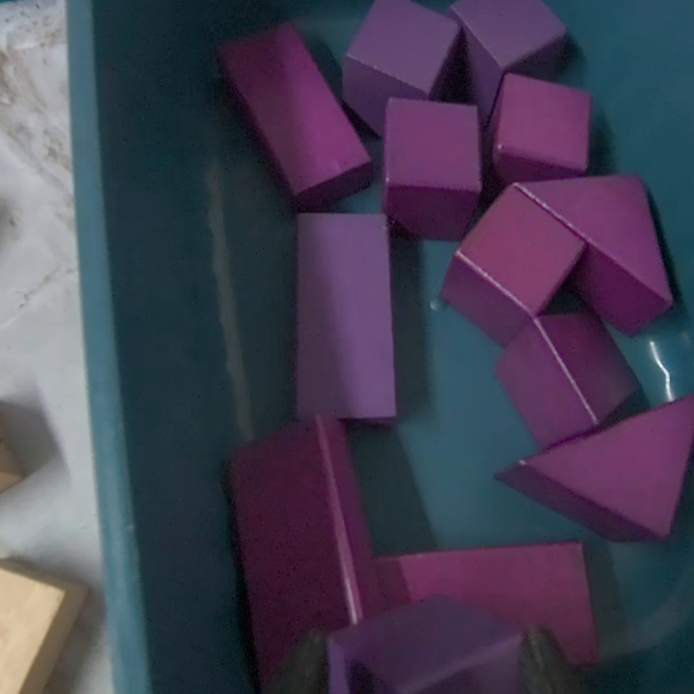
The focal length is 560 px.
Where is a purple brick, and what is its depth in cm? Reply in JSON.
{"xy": [317, 154], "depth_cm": 17.8}
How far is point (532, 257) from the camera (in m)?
0.159
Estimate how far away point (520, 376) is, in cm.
16.5
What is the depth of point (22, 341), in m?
0.165
